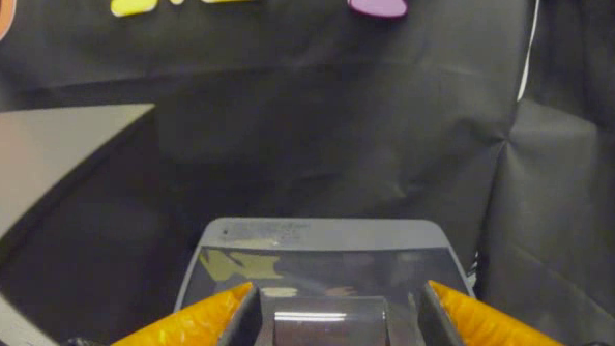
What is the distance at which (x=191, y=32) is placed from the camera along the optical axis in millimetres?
640

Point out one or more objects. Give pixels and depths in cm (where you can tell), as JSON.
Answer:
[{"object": "black cloth wall", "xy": [321, 114], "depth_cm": 81.8}, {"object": "washing machine", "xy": [332, 238], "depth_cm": 50.2}, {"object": "grey flat-topped block", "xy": [11, 171]}]

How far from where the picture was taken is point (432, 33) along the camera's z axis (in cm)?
70.4

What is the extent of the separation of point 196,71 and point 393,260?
599 millimetres

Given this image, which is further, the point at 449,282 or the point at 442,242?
the point at 442,242

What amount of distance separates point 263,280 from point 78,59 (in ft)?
2.371

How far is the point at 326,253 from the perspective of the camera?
483mm

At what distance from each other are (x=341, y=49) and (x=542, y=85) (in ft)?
1.606

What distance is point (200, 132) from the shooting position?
798mm

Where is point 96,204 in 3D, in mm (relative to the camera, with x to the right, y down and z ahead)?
(-202, 34, 277)

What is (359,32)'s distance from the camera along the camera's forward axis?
70.2 cm

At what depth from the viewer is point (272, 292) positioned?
17.61 inches

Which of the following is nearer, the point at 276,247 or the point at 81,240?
the point at 81,240

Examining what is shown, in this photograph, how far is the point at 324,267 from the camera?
0.470m

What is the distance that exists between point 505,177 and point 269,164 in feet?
2.003

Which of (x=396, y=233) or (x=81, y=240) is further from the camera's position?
(x=396, y=233)

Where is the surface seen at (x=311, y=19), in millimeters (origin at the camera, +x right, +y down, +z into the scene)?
(-1, -378, 661)

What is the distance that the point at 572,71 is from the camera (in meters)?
0.539
